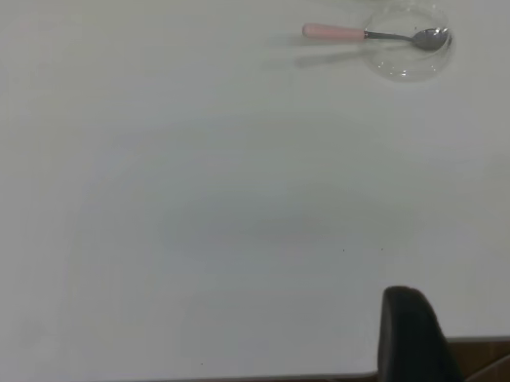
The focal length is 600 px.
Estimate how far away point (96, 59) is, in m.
0.576
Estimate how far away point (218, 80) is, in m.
0.564
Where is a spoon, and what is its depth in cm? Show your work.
Location: (430, 40)
Edges: (303, 35), (449, 39)
Span in pixels = √((449 - 303)² + (39 - 35)²) = 146 px
Actual span ≈ 14.2 cm
Depth = focal length · actual span / span in pixels = 600 · 14.2 / 146 = 58.4 cm
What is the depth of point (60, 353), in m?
0.455
